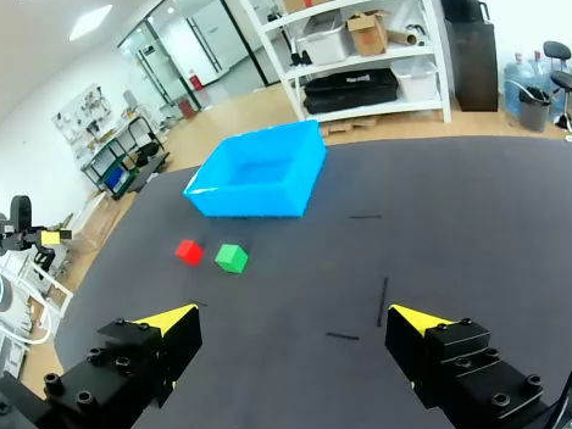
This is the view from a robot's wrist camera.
**Point to a red cube. Return JSON.**
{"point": [189, 251]}

**Which would the camera see as farther away: the point at (251, 391) or the point at (85, 149)? Return JSON.**
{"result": "point at (85, 149)"}

**The point at (484, 63) and the point at (486, 73): distance (cm)? Return JSON.**
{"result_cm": 7.6}

